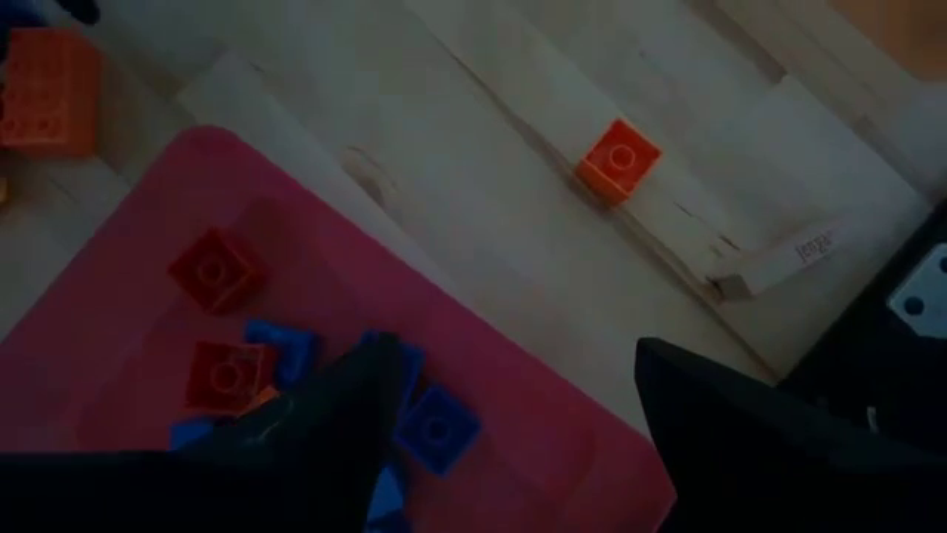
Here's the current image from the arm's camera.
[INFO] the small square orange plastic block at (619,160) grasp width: 1.5 inches
